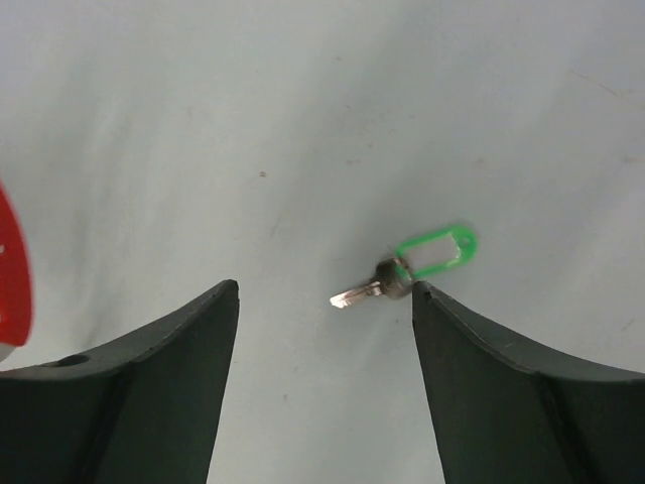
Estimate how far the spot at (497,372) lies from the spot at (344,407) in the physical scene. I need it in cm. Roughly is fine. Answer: 19
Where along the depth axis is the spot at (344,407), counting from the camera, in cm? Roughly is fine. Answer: 25
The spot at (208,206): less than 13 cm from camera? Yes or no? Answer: no
